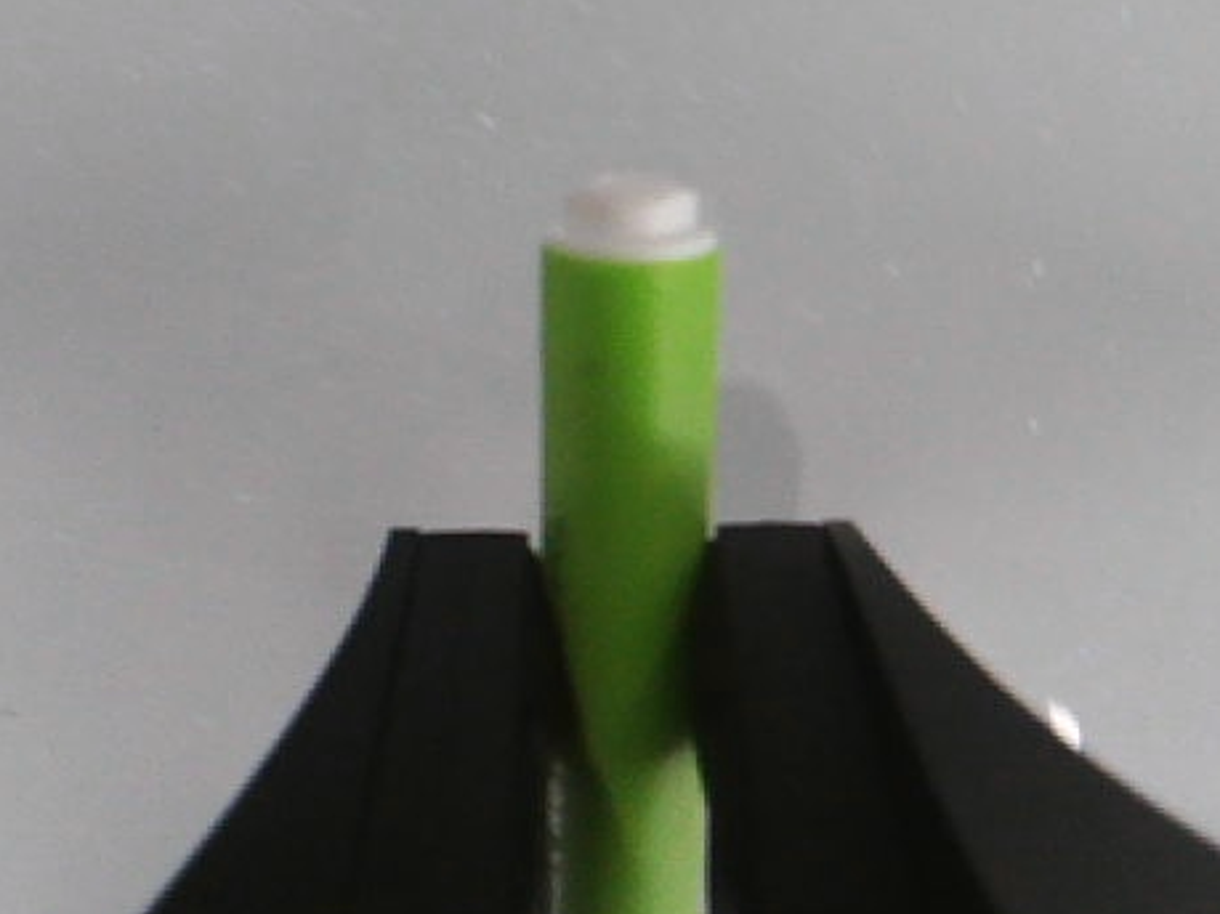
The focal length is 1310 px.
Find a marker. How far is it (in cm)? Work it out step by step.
Position in the image: (625, 548)
Opposite edges: (546, 564), (700, 564)
Size in the image = 700 - 546 = 154 px
Physical size ≈ 1.3 cm
Depth = focal length · physical size / size in the image = 1310 · 1.3 / 154 = 11.1 cm
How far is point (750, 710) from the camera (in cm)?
9.0
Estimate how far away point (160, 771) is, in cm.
15.8
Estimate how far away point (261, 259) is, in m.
0.152
